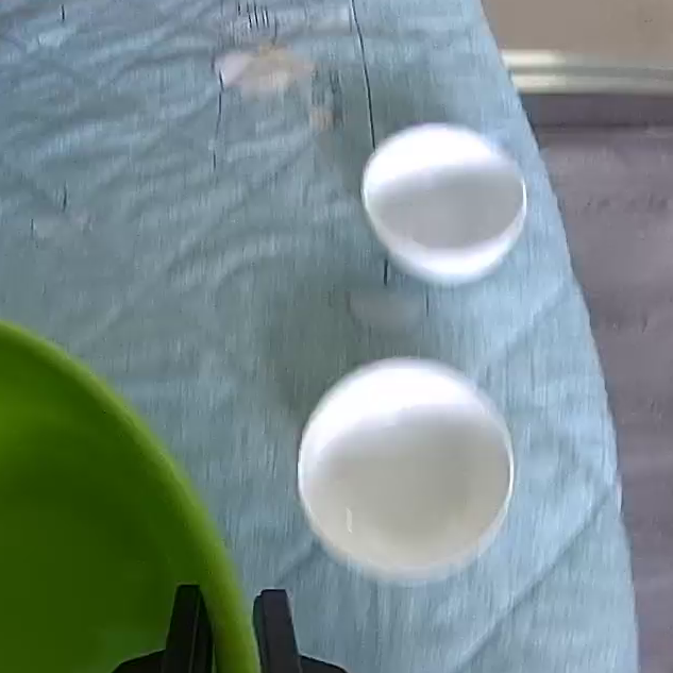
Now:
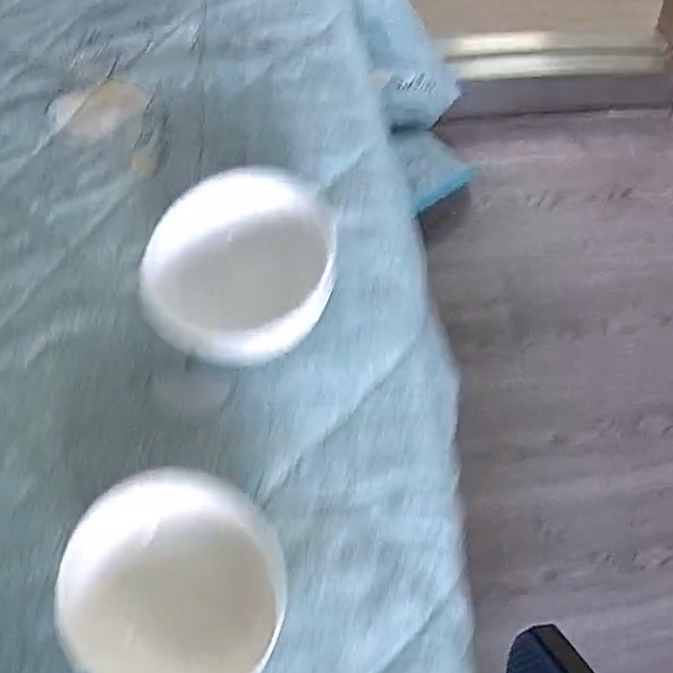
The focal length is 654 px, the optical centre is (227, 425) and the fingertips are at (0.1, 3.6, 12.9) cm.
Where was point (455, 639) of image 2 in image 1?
[619, 520]
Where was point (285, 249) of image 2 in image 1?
[482, 191]
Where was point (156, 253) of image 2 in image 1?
[371, 184]
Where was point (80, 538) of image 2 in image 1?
[321, 420]
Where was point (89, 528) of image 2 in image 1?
[331, 411]
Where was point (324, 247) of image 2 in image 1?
[520, 191]
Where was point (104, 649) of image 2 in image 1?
[339, 527]
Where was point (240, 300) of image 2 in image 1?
[444, 229]
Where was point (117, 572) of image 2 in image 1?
[357, 452]
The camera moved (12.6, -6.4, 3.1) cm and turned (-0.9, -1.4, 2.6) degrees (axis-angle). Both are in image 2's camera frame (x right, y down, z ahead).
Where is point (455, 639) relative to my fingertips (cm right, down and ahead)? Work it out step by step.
Same point in image 1: (619, 520)
Lens distortion: too large to triangulate
Depth by eye ≈ 28.7 cm
Right of the camera ≈ 10.9 cm
Down from the camera ≈ 10.2 cm
Offset = (right, down, depth) − fingertips = (10.9, 10.2, 28.7) − (0.1, 3.6, 12.9) = (10.8, 6.6, 15.8) cm
Would the fingertips close on that exact spot? no
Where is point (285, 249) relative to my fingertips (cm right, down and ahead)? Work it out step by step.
Same point in image 1: (482, 191)
Lens distortion: too large to triangulate
Depth by eye ≈ 33.2 cm
Right of the camera ≈ 3.0 cm
Down from the camera ≈ -9.2 cm
Offset = (right, down, depth) − fingertips = (3.0, -9.2, 33.2) − (0.1, 3.6, 12.9) = (2.9, -12.8, 20.3) cm
Would the fingertips close on that exact spot? no
